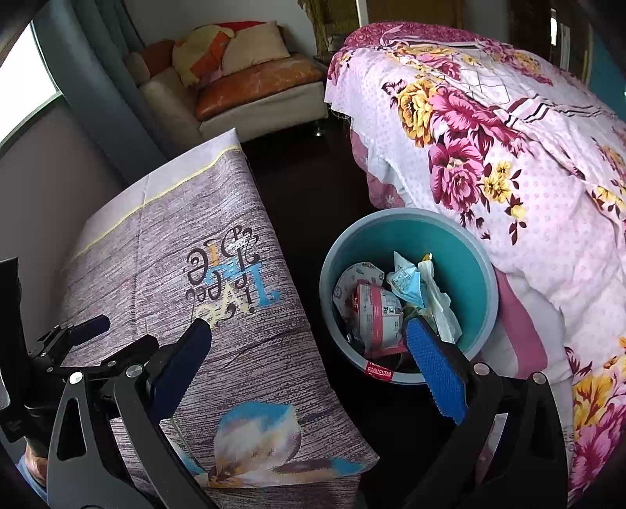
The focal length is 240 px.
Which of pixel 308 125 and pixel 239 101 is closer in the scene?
pixel 239 101

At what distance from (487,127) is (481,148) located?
4.4cm

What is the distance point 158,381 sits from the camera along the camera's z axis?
59mm

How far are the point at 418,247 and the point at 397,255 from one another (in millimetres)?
38

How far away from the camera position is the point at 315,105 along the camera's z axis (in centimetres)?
103.5

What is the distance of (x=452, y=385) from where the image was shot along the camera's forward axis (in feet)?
0.203

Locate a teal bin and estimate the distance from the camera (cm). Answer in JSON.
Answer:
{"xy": [466, 254], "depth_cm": 29.4}

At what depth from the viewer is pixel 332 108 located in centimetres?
60.9

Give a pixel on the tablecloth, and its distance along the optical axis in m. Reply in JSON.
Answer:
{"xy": [220, 313], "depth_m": 0.239}

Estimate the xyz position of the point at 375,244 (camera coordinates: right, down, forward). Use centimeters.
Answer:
(10.3, -1.2, 36.4)

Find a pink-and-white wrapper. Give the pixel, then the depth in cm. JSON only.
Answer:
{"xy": [378, 313], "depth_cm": 31.1}

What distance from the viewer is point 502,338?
0.810ft

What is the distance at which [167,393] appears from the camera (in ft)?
0.202

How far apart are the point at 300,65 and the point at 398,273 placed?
3.757 feet

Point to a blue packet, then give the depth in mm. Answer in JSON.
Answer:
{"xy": [407, 283], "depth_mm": 305}

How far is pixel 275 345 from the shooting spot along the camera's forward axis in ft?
0.690

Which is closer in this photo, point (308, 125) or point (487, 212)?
point (487, 212)

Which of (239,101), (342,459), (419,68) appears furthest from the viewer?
(239,101)

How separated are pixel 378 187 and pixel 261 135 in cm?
76.8

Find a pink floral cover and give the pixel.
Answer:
[509, 149]

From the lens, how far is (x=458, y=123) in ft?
0.829

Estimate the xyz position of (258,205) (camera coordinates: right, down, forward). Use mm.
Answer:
(-66, -62, 307)
